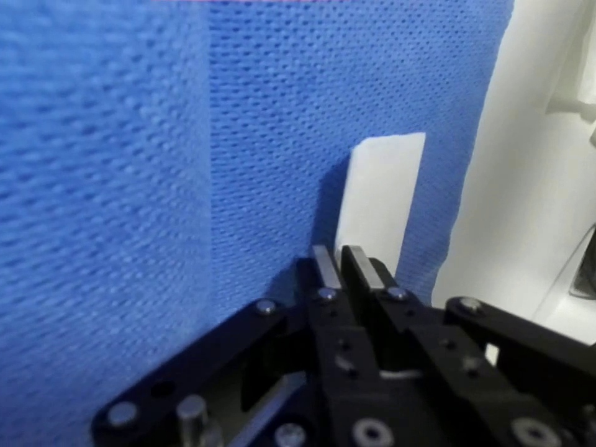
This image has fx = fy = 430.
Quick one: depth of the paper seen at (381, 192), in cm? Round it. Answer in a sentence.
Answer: The paper seen at (381, 192) has a depth from the camera of 20 cm.
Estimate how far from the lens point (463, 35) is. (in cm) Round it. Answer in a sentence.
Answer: From where the picture was taken, point (463, 35) is about 21 cm away.
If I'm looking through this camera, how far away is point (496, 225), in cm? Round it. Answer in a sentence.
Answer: The camera sees point (496, 225) at a depth of 37 cm.
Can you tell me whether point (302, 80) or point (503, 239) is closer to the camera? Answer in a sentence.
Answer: Of point (302, 80) and point (503, 239), the one in front from the camera's view is point (302, 80).
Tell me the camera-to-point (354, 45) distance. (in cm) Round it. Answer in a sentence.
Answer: From where the picture was taken, point (354, 45) is about 16 cm away.
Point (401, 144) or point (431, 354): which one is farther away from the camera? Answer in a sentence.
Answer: Seen from the camera, of point (401, 144) and point (431, 354) the further one is point (401, 144).
